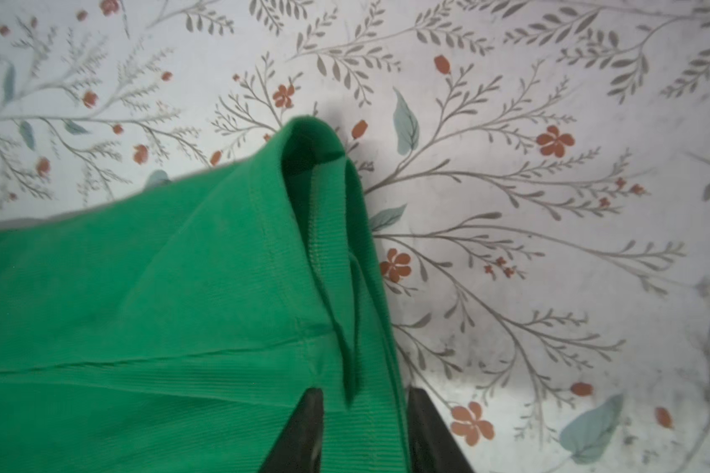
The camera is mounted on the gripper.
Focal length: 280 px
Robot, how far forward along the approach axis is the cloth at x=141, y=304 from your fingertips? 6 centimetres
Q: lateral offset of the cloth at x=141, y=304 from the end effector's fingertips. left by 12 centimetres
